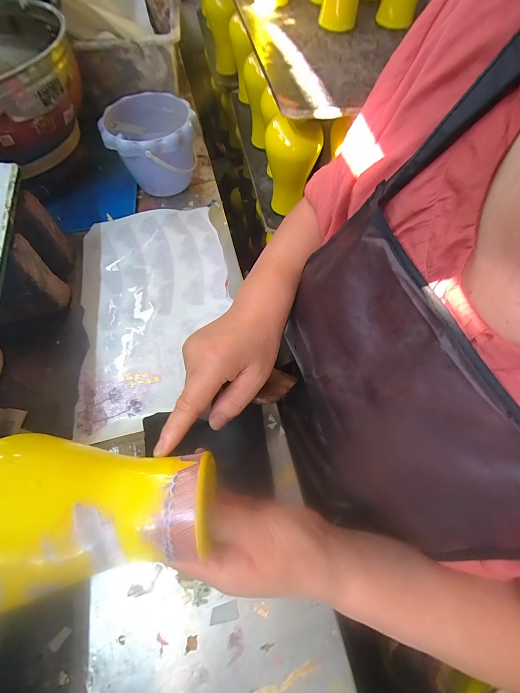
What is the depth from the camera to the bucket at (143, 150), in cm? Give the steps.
Opposite edges: (151, 92), (151, 196)
Actual size across the line of sight ≈ 19.0 cm
Apparent size = 196 - 92 = 104 px
Focal length ≈ 290 px
Distance = focal length × actual size / apparent size = 290 × 19.0 / 104 = 53.0 cm
